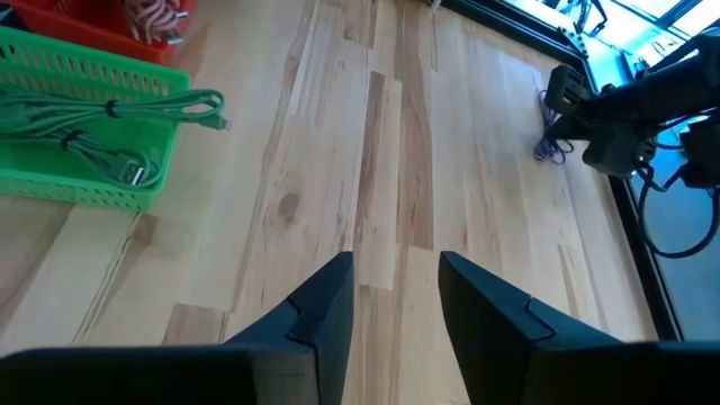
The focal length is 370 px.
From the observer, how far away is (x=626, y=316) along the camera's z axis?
1.453 ft

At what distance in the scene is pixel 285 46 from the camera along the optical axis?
1.414 ft

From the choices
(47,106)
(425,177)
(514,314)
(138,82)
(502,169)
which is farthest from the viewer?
(502,169)

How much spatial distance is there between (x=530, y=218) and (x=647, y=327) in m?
0.197

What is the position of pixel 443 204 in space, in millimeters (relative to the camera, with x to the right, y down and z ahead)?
(87, 1, 414)

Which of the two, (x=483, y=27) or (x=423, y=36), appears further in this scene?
(x=483, y=27)

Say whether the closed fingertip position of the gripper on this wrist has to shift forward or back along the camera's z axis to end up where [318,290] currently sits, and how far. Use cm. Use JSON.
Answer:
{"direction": "back", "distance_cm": 3.1}

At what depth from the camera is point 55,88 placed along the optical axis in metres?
0.289

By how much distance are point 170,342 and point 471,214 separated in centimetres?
32.1

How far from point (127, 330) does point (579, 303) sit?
452 millimetres

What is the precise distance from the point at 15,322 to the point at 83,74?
7.27 inches

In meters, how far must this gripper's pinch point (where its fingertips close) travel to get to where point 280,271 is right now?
0.221

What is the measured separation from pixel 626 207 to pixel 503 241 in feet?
0.838

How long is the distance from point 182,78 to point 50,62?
0.307 feet

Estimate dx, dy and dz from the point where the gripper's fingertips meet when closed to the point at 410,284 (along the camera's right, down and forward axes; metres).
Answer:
(0.031, 0.059, 0.243)

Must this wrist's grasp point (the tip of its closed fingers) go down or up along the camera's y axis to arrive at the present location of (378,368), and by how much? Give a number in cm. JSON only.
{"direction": "down", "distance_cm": 11.9}

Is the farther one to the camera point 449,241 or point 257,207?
point 449,241

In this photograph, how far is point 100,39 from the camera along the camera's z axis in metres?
0.275

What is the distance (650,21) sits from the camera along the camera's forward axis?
337.4 cm

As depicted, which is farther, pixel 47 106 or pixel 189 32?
pixel 189 32

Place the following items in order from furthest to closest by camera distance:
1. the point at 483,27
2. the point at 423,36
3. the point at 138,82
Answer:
1. the point at 483,27
2. the point at 423,36
3. the point at 138,82

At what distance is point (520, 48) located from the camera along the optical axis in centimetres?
64.7

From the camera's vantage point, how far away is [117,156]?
9.48 inches

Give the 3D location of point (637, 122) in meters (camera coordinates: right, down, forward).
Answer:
(0.316, -0.095, 0.422)

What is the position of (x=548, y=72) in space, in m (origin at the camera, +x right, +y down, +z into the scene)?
(0.325, -0.235, 0.649)

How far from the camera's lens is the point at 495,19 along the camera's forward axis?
0.634 metres

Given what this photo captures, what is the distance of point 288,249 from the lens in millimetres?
321
